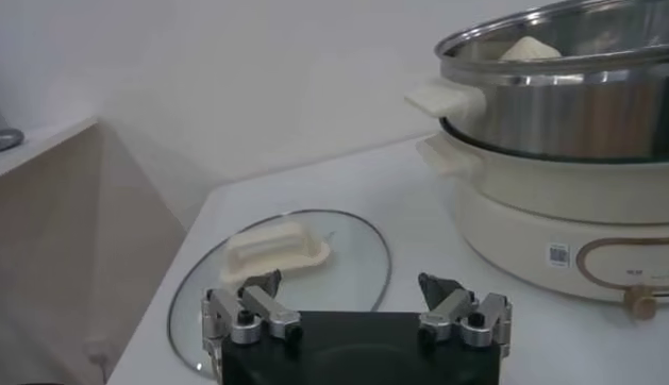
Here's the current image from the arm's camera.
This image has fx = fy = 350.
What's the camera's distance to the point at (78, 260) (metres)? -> 0.816 m
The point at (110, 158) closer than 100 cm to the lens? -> yes
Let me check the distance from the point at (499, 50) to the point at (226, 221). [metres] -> 0.482 m
